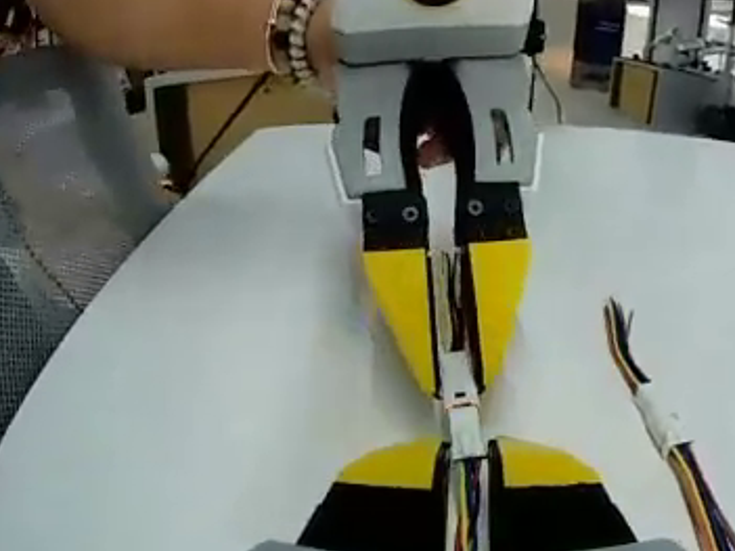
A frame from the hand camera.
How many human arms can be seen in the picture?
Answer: One arm
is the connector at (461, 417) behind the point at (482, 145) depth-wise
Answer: No.
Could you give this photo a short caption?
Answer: Two yellow-tipped grippers handling wired connectors
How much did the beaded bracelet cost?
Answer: Can't tell its price from the photo
